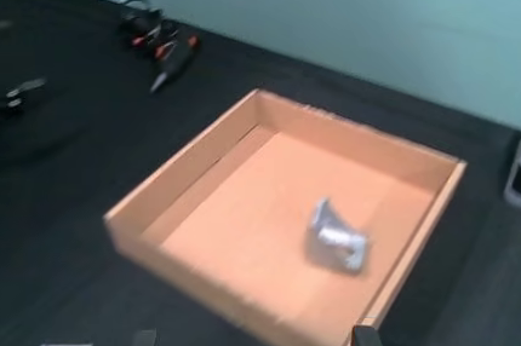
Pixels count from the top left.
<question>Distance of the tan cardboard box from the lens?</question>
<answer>0.427 m</answer>
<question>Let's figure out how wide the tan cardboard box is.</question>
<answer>0.203 m</answer>
